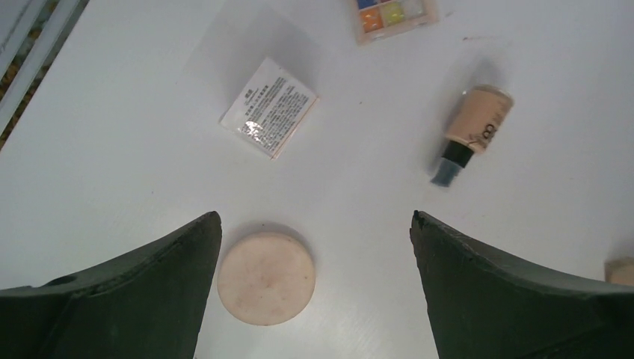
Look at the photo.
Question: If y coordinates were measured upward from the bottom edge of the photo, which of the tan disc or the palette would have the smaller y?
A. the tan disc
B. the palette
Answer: A

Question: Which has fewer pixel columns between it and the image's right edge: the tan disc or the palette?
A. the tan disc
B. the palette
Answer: B

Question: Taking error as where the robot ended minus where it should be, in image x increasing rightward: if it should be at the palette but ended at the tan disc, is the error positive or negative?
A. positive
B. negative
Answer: B

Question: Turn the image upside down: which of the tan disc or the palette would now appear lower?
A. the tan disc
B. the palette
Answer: B

